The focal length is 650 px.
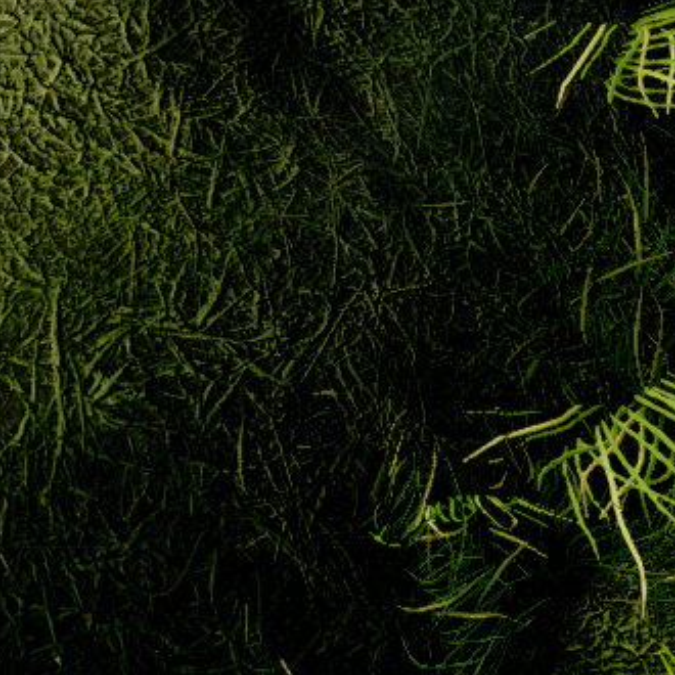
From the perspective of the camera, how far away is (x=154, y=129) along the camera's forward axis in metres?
1.72

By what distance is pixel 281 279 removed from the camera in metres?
1.71

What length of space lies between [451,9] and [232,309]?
117cm

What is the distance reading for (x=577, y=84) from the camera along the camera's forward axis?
6.74 ft

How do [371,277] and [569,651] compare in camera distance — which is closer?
[371,277]

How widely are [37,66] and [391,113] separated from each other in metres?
1.02

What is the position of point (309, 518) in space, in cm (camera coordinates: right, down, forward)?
(-7, 43, 174)

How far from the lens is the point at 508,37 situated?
197 centimetres

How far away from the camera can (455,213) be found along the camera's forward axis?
6.08ft

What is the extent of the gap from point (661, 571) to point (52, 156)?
1.91 meters

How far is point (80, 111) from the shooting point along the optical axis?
5.64 feet

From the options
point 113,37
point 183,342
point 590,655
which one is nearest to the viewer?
point 183,342

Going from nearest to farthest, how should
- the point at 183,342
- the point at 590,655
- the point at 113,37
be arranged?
the point at 183,342, the point at 113,37, the point at 590,655

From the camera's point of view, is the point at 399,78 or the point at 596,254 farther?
the point at 596,254

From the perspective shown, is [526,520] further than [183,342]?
Yes

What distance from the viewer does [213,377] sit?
1661 mm

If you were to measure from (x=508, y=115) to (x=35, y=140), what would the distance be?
4.52 ft

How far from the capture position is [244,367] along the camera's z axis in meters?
1.68

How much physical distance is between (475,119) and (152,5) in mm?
1019

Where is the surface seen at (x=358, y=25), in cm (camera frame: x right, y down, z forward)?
(6, -94, 184)

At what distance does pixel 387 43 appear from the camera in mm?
1854

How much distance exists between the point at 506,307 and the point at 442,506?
0.56 metres

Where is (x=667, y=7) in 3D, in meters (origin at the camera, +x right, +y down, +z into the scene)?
(1.19, -1.18, 2.15)
